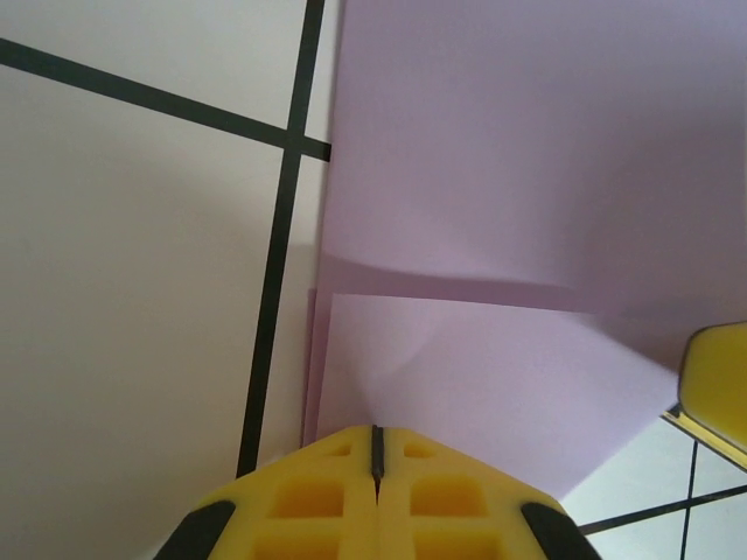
To face the lilac paper at (538, 154) head-on, the hand should translate 0.047 m right and 0.046 m up.
Ignoring sideways offset, the lilac paper at (538, 154) is ahead of the fingertips along the approach axis by 0.068 m.
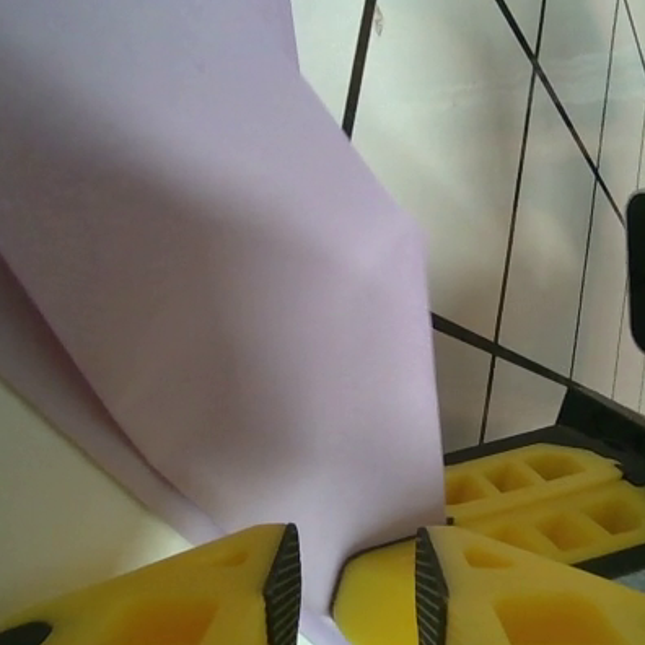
To face the lilac paper at (179, 206) head-on, the hand should translate 0.025 m left and 0.047 m up.
Ignoring sideways offset, the lilac paper at (179, 206) is ahead of the fingertips along the approach axis by 0.017 m.
